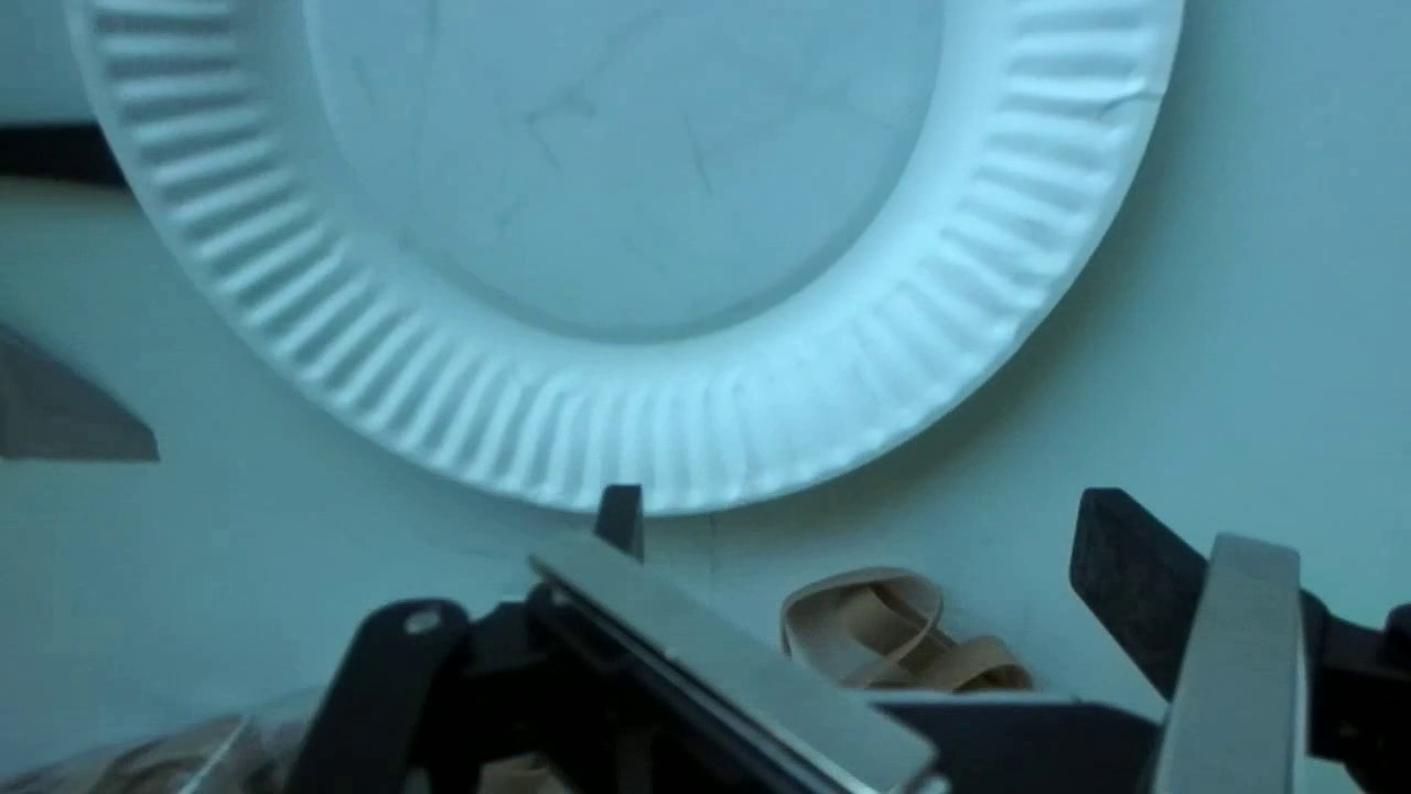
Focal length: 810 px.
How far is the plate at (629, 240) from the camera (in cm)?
18.0
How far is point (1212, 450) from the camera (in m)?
0.20
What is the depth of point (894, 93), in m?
0.18
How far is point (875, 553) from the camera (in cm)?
22.2
